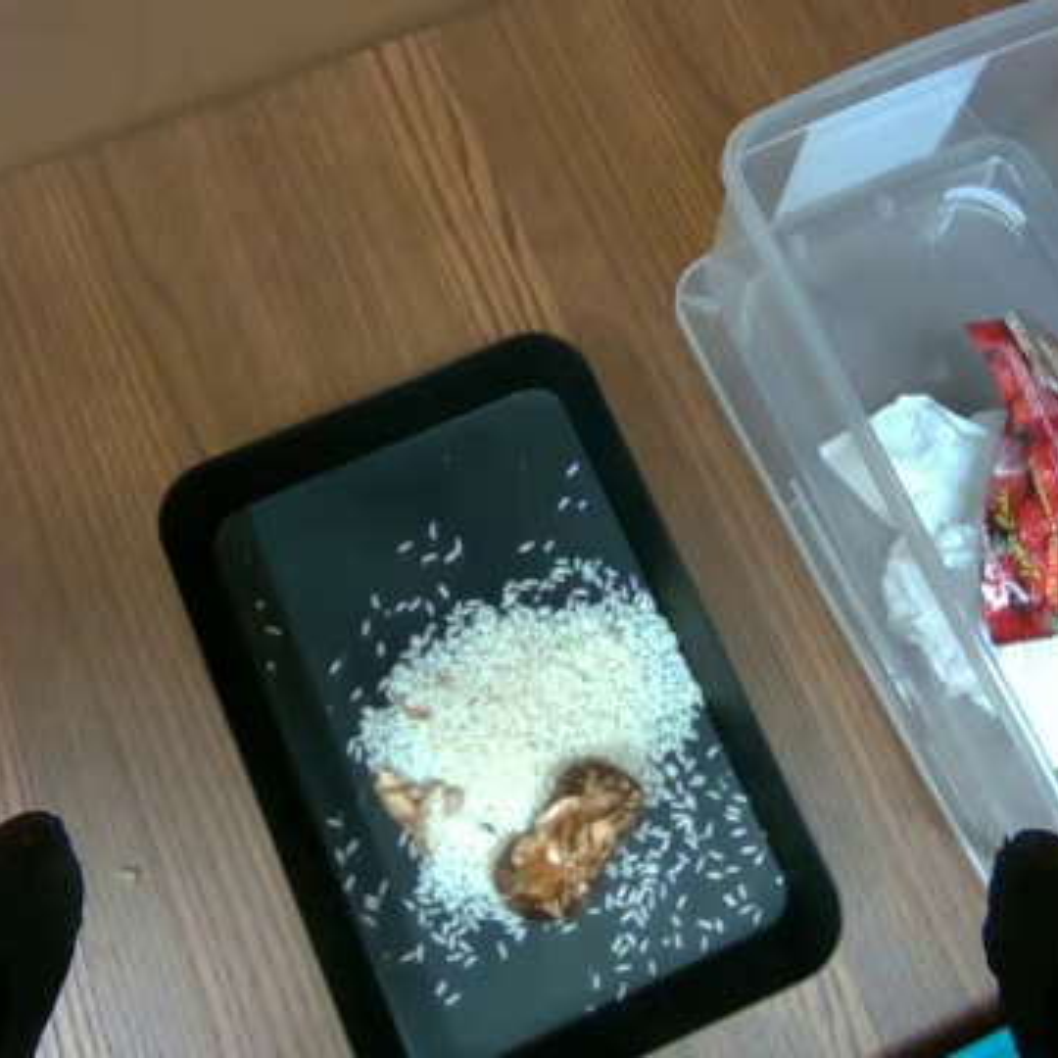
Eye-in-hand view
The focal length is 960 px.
- how long the brown food scrap at pixel (551, 862) in real life
Answer in centimeters. Just the number.
= 6.8
- How wide is the brown food scrap at pixel (551, 862) where the fingers would close on it (centimeters)? Just the number.
= 3.3
